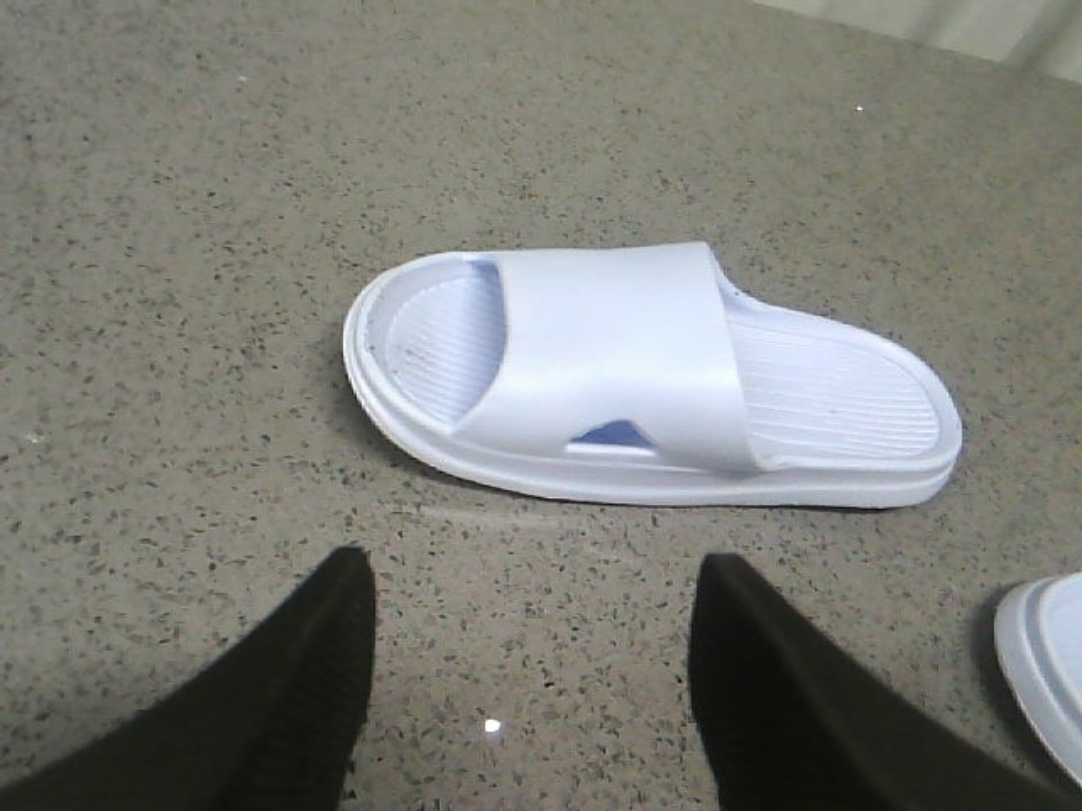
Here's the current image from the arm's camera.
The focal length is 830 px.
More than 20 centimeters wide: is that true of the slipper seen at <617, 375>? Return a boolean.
False
